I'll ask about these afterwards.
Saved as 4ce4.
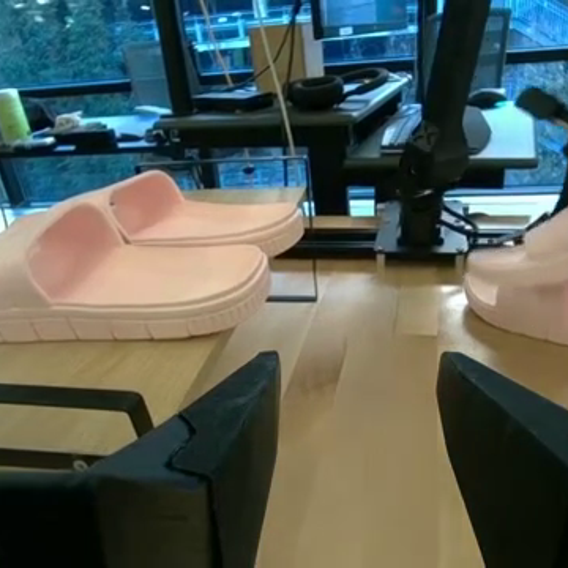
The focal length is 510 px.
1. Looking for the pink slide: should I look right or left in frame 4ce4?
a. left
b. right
a
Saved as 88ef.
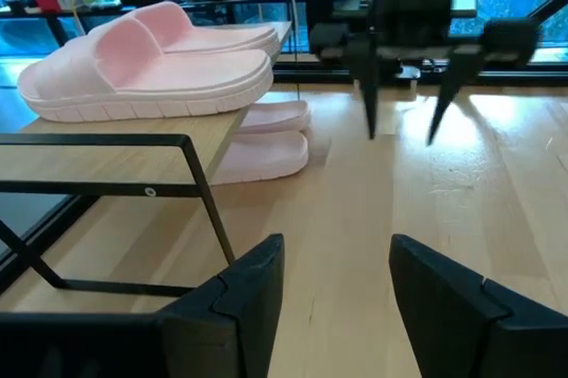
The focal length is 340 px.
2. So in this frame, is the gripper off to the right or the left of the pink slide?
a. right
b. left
a
